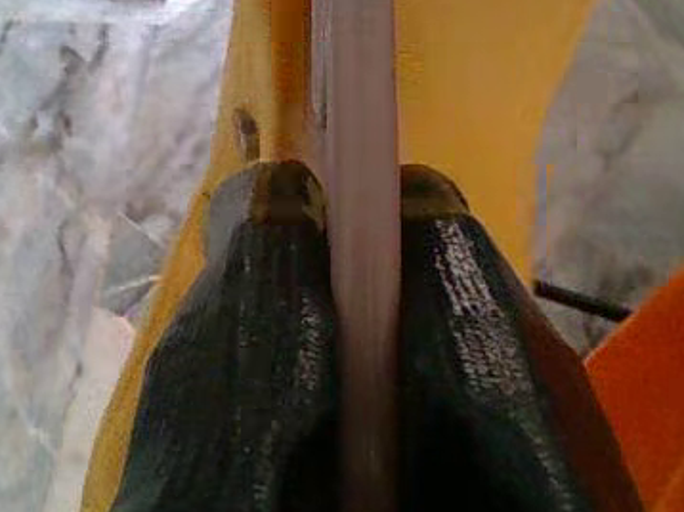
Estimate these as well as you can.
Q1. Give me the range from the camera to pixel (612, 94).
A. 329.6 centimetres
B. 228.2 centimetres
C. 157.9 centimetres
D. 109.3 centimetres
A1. D.

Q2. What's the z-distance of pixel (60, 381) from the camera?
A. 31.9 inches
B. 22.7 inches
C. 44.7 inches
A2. A.

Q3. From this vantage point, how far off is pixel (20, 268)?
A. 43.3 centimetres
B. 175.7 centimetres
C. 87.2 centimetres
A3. C.

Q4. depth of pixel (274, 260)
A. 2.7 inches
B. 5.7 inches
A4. A.

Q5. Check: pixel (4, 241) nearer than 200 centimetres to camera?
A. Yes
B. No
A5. A.

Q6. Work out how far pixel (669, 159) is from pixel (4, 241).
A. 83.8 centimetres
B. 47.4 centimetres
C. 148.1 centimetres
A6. A.

